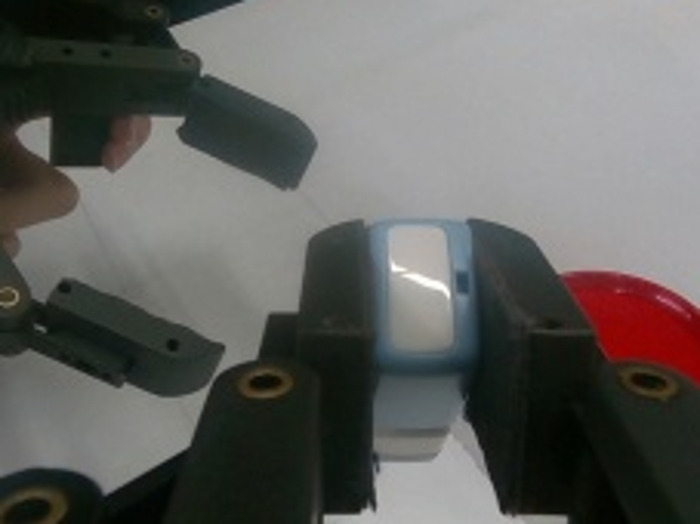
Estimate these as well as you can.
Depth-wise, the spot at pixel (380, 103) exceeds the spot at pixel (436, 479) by 16.1 cm.
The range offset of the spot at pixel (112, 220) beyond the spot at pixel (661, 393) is 25.9 cm.
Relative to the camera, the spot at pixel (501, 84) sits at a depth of 36.7 cm.
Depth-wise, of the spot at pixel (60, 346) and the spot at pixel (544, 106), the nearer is the spot at pixel (60, 346).
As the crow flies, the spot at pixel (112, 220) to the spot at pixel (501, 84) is 21.8 cm.
